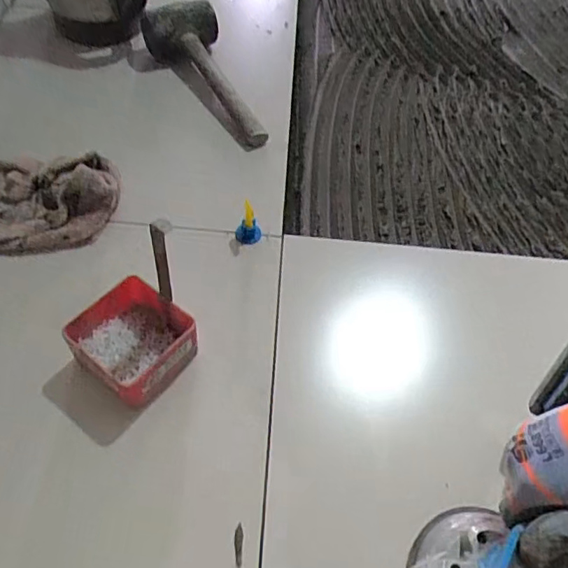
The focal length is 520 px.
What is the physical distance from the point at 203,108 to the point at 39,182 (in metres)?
0.279

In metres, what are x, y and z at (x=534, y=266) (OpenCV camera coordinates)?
(0.330, -0.024, 0.691)

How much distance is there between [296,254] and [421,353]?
0.784ft

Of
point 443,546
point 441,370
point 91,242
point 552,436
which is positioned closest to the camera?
point 552,436

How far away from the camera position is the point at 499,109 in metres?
0.889

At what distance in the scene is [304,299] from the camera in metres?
0.726

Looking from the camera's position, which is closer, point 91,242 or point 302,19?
point 91,242

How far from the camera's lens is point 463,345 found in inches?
29.46

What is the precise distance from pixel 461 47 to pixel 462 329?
0.587 meters

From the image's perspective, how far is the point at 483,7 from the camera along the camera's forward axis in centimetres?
109.4

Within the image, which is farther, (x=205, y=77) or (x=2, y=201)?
(x=205, y=77)

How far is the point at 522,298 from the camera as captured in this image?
27.86 inches

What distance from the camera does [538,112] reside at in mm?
891

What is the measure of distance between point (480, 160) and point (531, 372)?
0.331 meters

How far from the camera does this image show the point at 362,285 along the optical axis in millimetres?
716

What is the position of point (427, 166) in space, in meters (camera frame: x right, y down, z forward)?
(0.220, -0.180, 0.802)

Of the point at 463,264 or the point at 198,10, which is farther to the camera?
the point at 198,10

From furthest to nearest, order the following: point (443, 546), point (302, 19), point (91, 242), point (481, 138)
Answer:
point (302, 19)
point (481, 138)
point (91, 242)
point (443, 546)

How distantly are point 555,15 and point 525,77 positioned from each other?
0.230m

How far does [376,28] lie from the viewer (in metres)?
1.008

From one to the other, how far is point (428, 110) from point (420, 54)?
174mm

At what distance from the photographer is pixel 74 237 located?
2.044 feet

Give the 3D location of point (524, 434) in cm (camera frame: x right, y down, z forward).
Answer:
(19.2, 12.0, 41.7)
